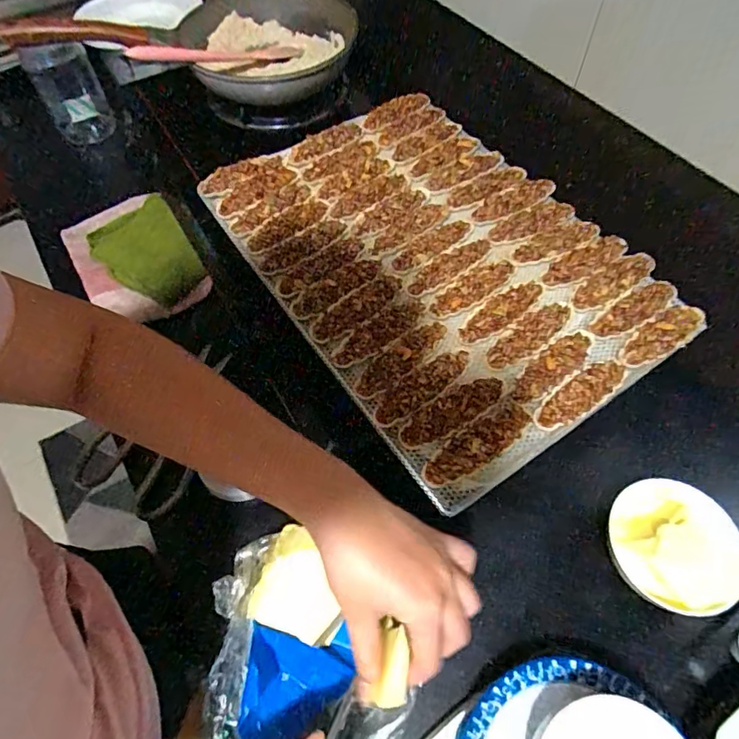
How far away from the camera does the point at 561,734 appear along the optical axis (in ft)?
1.18

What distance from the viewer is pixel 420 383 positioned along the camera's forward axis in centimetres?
43.0

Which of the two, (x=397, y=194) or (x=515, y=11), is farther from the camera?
(x=515, y=11)

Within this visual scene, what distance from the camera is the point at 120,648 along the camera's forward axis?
35.3 centimetres

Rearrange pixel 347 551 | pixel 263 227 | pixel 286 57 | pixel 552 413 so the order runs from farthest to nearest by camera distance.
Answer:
pixel 286 57 > pixel 263 227 > pixel 552 413 > pixel 347 551

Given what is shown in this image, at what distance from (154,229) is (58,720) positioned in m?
0.61

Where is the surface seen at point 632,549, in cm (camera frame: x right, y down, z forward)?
(23.4, 16.0, 45.3)

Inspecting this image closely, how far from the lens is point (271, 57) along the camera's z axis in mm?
721

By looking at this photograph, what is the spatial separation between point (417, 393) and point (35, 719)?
0.31 metres

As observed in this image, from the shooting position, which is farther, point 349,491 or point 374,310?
point 374,310

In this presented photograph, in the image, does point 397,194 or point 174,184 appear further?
point 174,184

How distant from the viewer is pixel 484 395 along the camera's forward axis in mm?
428

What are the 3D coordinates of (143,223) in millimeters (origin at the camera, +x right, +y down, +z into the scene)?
(-325, -210, 731)

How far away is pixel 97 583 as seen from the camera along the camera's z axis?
1.210 feet

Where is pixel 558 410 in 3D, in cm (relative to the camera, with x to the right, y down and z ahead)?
(15.6, 3.4, 42.0)

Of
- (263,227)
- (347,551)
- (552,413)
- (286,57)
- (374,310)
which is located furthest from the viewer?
(286,57)

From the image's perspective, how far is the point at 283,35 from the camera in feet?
2.65

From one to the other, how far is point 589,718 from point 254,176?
1.912 ft

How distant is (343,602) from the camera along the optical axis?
317mm

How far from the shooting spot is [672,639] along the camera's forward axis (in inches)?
18.92

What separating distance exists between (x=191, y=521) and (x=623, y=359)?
44.5 centimetres

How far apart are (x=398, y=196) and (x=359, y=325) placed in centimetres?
17.8

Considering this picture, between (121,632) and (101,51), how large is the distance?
931mm
